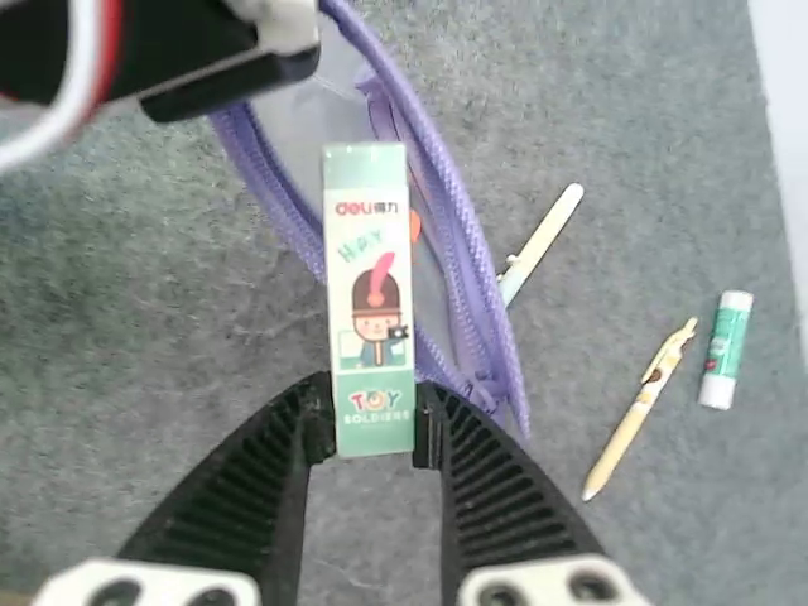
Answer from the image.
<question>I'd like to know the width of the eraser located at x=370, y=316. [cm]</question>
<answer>1.9 cm</answer>
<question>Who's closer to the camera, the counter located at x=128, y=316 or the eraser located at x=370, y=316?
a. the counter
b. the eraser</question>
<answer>b. the eraser</answer>
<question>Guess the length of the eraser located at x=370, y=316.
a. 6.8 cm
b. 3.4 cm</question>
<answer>a. 6.8 cm</answer>
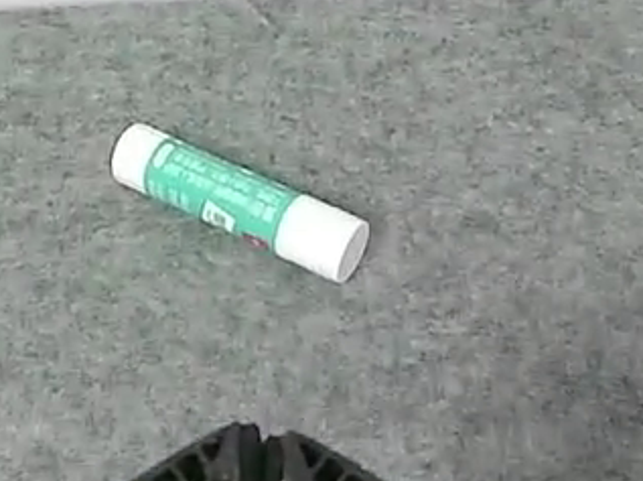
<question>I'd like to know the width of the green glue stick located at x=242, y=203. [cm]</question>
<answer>2.0 cm</answer>
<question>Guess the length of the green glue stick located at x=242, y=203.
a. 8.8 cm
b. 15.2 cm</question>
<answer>a. 8.8 cm</answer>
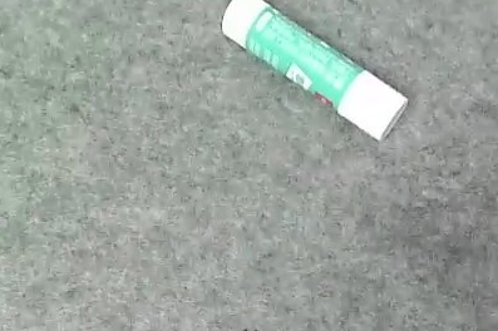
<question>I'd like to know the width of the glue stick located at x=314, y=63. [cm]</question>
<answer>1.9 cm</answer>
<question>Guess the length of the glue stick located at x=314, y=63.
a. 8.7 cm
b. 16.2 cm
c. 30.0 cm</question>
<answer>a. 8.7 cm</answer>
